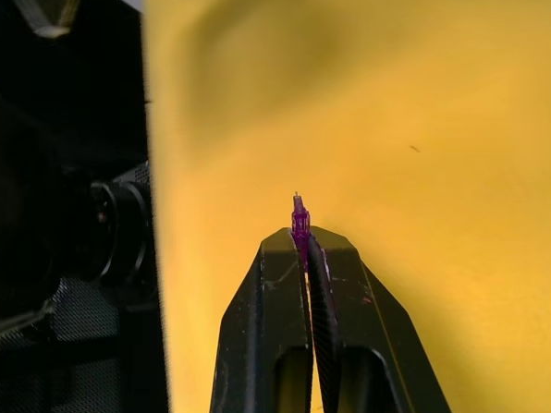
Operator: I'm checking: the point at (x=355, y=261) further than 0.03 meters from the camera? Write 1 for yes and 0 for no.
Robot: 1
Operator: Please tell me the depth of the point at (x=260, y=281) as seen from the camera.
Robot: 7.1 centimeters
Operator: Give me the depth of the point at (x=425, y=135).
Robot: 10.4 centimeters
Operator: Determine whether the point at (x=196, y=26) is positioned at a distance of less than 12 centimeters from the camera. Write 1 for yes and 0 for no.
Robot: 0
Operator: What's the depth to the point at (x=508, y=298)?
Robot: 8.6 centimeters
